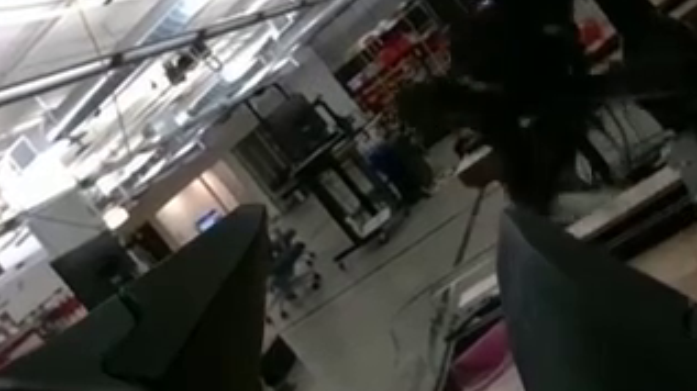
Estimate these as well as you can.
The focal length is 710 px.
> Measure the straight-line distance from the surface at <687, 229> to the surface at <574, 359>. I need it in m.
0.740 m
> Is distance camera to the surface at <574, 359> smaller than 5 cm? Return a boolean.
false
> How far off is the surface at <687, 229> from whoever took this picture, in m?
0.749 m
